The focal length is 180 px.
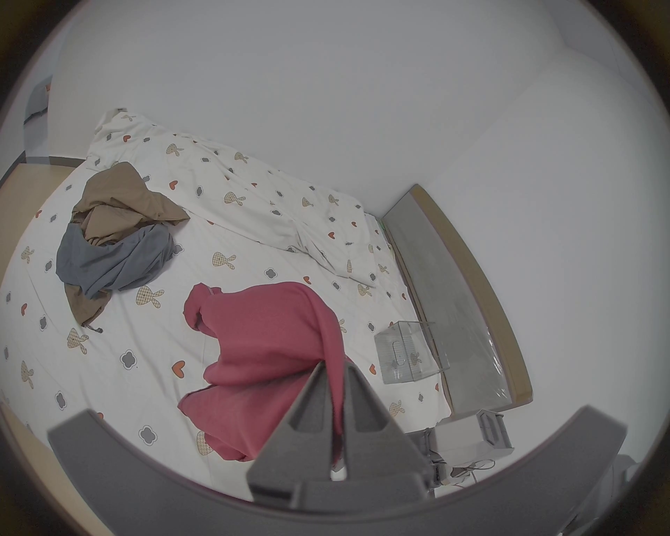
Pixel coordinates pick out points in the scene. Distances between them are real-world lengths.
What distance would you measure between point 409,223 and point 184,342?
137.1 centimetres

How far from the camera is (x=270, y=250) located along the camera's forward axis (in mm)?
693

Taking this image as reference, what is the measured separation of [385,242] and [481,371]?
1.003 m

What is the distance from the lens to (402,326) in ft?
2.282

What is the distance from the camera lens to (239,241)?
2.077 feet

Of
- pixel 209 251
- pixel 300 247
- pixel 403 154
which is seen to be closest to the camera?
pixel 209 251

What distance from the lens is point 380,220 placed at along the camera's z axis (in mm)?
1474

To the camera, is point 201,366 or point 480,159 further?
point 480,159

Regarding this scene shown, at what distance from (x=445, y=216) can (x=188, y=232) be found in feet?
4.535

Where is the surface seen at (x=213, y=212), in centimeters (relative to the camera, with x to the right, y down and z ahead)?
(-47.1, -22.1, 60.9)

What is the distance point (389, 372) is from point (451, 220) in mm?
1038

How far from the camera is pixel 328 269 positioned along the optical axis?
2.619 feet

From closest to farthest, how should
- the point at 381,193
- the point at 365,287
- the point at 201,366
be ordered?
the point at 201,366 < the point at 365,287 < the point at 381,193

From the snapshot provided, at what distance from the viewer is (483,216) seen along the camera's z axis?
35.31 inches

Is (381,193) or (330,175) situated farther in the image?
(381,193)

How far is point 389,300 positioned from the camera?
93.2 cm

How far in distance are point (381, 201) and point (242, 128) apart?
3.480 feet

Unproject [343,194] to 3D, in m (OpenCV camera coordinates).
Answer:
(0.061, -0.512, 1.188)

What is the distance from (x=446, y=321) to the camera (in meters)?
0.864

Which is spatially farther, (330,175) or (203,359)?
(330,175)

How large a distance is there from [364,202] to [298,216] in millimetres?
678

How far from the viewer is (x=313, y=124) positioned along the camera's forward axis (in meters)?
0.808

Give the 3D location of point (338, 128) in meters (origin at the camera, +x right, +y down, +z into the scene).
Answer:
(0.022, -0.774, 0.849)
